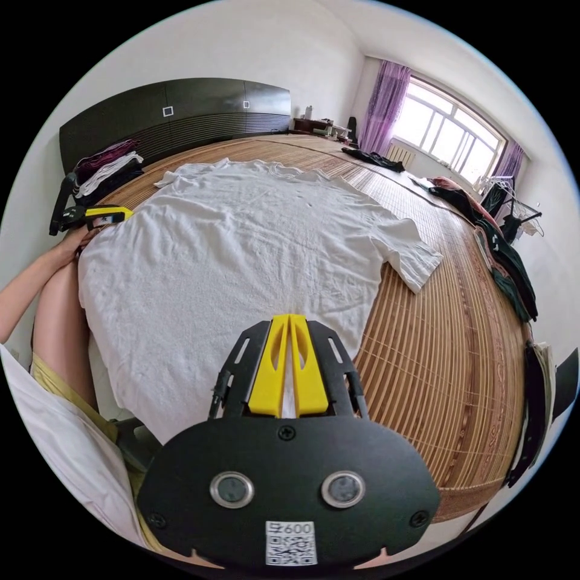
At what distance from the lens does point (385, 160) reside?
0.895 m

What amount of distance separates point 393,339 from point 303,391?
0.175 m

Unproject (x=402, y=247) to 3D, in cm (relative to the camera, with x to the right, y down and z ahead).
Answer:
(23.7, -10.3, 29.6)

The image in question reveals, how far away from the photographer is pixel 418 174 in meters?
2.244

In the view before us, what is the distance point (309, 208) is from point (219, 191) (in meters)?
0.212

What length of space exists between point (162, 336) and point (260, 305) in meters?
0.119

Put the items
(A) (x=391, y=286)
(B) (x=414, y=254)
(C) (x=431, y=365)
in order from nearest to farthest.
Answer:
(C) (x=431, y=365), (A) (x=391, y=286), (B) (x=414, y=254)

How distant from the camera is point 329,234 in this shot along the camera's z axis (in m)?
0.282

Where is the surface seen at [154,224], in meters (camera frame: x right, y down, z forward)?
(-0.257, -0.142, 0.256)

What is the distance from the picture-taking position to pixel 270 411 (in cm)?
5.7

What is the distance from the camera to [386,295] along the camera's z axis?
0.727ft

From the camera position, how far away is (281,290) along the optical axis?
0.686 ft

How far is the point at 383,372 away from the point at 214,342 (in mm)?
184

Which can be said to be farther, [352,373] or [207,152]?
[207,152]

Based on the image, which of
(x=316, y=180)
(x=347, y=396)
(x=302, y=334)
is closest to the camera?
(x=347, y=396)

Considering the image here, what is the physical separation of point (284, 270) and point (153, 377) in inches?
7.95

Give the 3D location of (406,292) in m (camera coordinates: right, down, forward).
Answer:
(0.190, -0.008, 0.231)

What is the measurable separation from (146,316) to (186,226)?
174 mm

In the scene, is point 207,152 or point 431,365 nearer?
point 431,365

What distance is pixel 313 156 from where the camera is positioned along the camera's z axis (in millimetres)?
614

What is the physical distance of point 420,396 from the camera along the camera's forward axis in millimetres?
145

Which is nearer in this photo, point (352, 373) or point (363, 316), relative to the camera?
point (352, 373)

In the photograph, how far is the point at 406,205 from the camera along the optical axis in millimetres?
469
